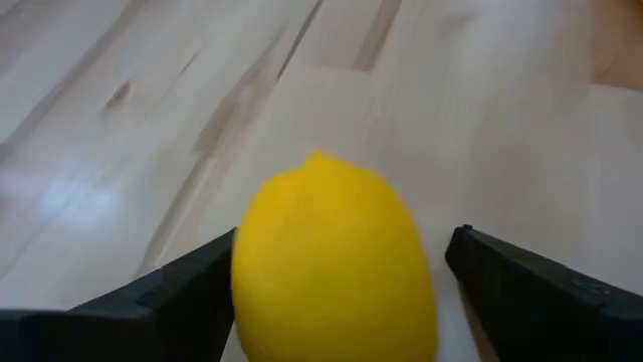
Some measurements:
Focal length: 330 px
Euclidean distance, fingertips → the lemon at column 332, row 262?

4.0 centimeters

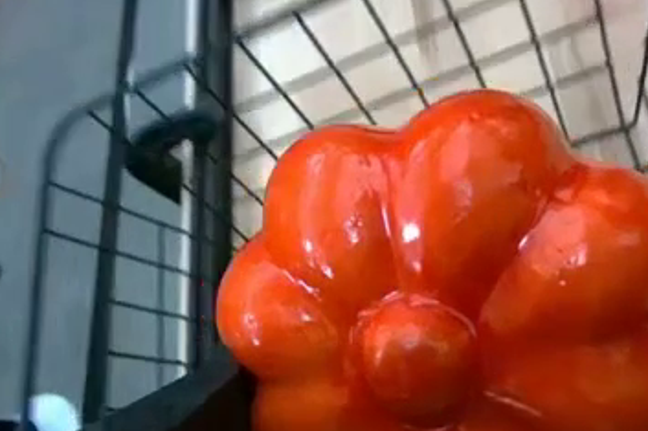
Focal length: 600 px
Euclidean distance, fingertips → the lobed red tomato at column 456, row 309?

2.7 centimeters

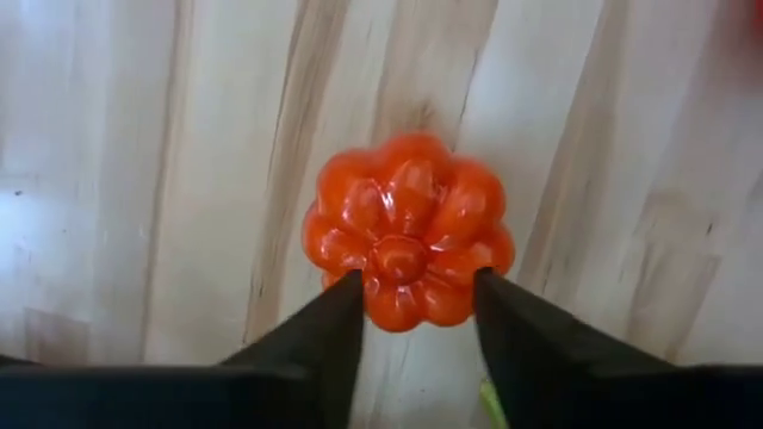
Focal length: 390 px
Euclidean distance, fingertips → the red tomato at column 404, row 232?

2.8 centimeters

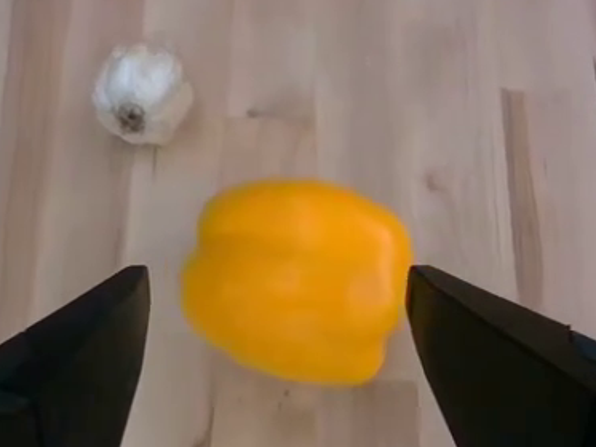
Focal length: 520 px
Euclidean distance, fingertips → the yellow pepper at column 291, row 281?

6.2 centimeters

